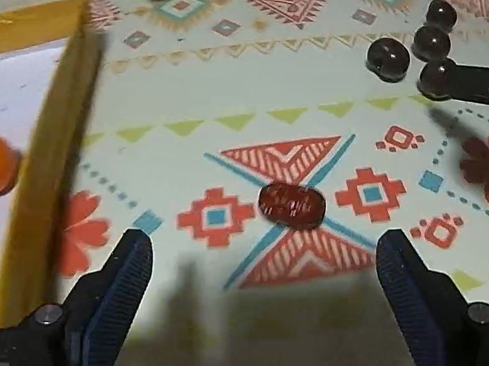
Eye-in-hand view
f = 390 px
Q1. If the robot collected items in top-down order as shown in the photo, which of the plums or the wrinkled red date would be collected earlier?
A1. the plums

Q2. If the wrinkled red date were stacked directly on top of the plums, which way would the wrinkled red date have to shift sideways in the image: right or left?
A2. right

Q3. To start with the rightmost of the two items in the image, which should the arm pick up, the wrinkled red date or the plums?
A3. the plums

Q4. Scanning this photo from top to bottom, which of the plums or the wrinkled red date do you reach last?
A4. the wrinkled red date

